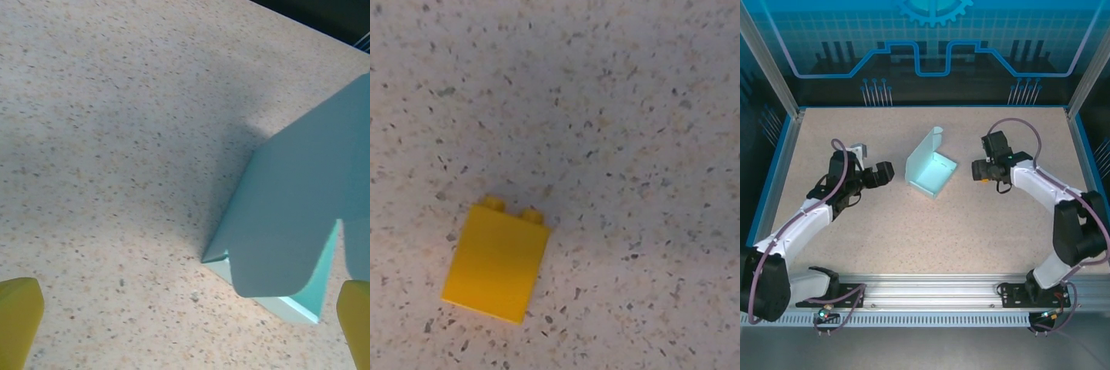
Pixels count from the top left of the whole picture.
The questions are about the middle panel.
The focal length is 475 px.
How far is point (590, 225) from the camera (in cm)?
19.4
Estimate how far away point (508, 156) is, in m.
0.20
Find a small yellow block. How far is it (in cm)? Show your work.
Pixel: (496, 260)
Edges: (481, 312), (512, 214)
Size in the image = sqrt((512 - 481)^2 + (312 - 214)^2) = 103 px
True size ≈ 3.8 cm
Depth = focal length * true size / size in the image = 475 * 3.8 / 103 = 17.5 cm
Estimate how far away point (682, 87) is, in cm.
20.2
